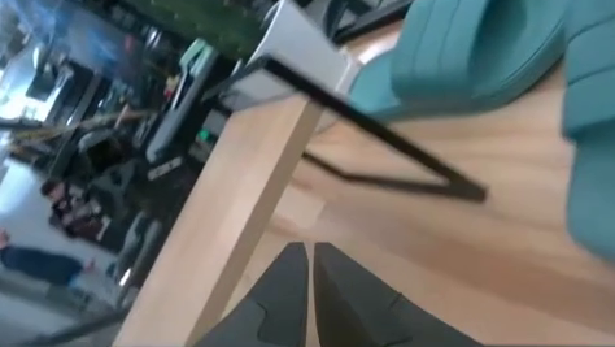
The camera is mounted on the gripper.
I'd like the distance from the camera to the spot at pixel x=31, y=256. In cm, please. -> 414.2 centimeters
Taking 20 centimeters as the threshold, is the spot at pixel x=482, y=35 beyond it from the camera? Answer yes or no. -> yes
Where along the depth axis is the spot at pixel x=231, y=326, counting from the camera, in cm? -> 6.2 centimeters
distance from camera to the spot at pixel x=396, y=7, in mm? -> 554 millimeters
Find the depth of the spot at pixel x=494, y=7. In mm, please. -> 332 millimeters
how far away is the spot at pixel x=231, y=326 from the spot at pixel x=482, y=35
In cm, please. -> 32.9 centimeters
